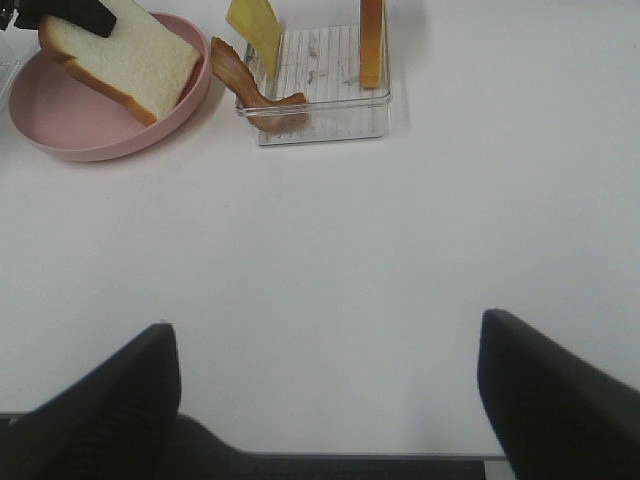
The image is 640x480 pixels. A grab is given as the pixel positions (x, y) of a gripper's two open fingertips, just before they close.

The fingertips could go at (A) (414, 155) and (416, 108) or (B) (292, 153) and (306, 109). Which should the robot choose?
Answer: B

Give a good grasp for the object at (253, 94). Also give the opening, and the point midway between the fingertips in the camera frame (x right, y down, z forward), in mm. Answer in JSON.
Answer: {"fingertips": [[276, 157], [302, 99]], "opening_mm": 72, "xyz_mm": [-26, -84, 445]}

